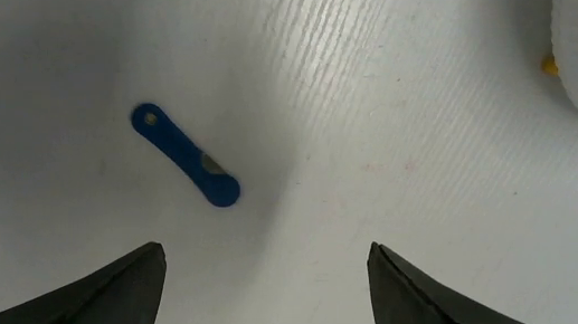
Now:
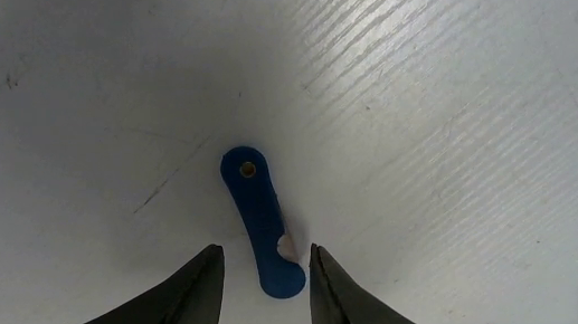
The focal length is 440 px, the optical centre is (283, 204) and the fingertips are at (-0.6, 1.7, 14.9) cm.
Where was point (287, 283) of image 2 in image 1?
[225, 192]
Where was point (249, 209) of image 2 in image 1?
[167, 146]
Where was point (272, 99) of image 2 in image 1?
[141, 64]
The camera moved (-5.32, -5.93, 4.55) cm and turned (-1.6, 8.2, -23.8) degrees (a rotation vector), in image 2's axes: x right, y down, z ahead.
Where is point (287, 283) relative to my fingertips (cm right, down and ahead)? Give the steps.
Same point in image 1: (225, 192)
Lens distortion: small
With the camera's turn undone = (225, 192) rotated by (1.6, -8.2, 23.8) degrees = (174, 143)
Parallax in y = 143 - 283 = -140 px
Pixels from centre = 143 - 204 = -61 px
Depth = (focal length * move down - pixels from centre * move ahead) / parallax = (440 * (-5.93) - (-61) * 4.55) / (-140) = (-2609.2 - (-277.55)) / (-140) = -2331.65 / (-140) = 16.7 cm
Right of the camera = (x - centre x) * depth / focal length = (287 - 283) * 16.7 / 440 = 0.2 cm
Down from the camera = (y - centre y) * depth / focal length = (283 - 204) * 16.7 / 440 = 3.0 cm
From the fingertips = (right, down, depth) - fingertips = (0.2, 3.0, 16.7) - (-0.6, 1.7, 14.9) = (0.8, 1.3, 1.8) cm
Between the fingers? no
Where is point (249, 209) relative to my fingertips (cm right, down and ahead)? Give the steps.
Same point in image 1: (167, 146)
Lens distortion: small
With the camera's turn undone = (167, 146) rotated by (1.6, -8.2, 23.8) degrees = (136, 73)
Parallax in y = 73 - 209 = -136 px
Pixels from centre = 73 - 204 = -131 px
Depth = (focal length * move down - pixels from centre * move ahead) / parallax = (440 * (-5.93) - (-131) * 4.55) / (-136) = (-2609.2 - (-596.05)) / (-136) = -2013.15 / (-136) = 14.8 cm
Right of the camera = (x - centre x) * depth / focal length = (249 - 283) * 14.8 / 440 = -1.1 cm
Down from the camera = (y - centre y) * depth / focal length = (209 - 204) * 14.8 / 440 = 0.2 cm
From the fingertips = (right, down, depth) - fingertips = (-1.1, 0.2, 14.8) - (-0.6, 1.7, 14.9) = (-0.5, -1.5, -0.1) cm
Between the fingers? maybe
